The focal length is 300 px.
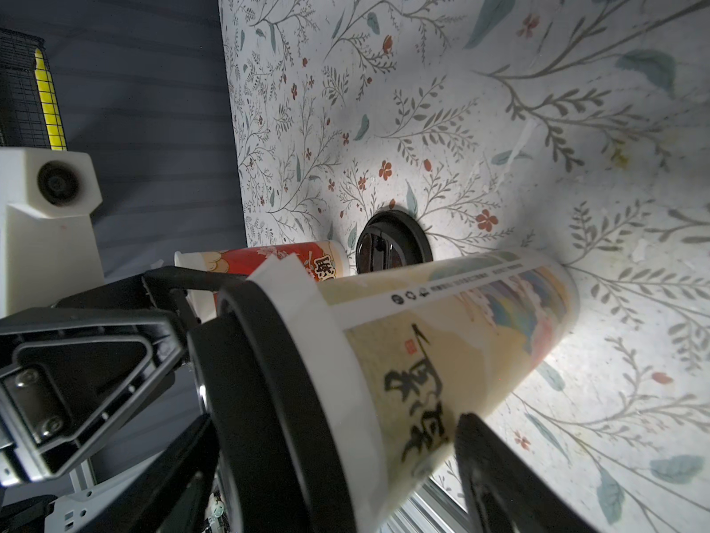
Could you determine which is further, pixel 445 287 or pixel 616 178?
pixel 616 178

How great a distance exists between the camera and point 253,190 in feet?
1.86

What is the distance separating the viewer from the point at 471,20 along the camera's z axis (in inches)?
7.44

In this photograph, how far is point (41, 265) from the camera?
0.451ft

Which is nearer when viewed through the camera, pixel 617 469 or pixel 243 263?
pixel 617 469

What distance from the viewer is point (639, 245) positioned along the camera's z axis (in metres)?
0.15

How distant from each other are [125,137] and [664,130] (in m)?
0.70

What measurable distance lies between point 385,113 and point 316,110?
0.12m

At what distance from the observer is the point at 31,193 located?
4.94 inches

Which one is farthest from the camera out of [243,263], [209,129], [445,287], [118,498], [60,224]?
[209,129]

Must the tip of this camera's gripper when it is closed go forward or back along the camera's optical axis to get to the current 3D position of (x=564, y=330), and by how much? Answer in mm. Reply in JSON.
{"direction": "forward", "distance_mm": 66}

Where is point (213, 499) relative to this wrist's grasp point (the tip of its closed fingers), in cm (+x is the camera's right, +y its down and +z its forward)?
(-8.0, 7.8, 7.8)

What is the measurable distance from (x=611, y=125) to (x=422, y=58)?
0.13 m

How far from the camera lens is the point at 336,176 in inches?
13.21

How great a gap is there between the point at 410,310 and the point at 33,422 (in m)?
0.14

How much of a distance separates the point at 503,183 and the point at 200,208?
62.0 cm

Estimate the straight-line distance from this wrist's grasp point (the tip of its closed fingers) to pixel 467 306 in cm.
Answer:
5.9

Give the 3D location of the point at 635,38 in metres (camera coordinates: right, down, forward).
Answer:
(0.124, -0.094, 0.136)

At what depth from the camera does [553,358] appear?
0.614 feet

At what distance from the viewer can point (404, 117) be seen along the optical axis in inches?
9.62

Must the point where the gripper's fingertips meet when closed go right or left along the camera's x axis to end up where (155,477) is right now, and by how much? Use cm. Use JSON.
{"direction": "left", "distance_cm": 4.2}

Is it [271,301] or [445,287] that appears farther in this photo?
[445,287]

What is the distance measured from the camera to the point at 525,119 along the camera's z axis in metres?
0.18

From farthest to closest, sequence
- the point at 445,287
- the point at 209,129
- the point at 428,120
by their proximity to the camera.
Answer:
the point at 209,129 > the point at 428,120 > the point at 445,287

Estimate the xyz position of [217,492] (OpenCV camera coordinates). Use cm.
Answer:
(-8.5, 13.0, 18.3)

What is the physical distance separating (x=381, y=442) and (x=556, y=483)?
7.84 inches

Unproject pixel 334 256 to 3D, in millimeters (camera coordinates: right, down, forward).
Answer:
(-24, -11, 337)
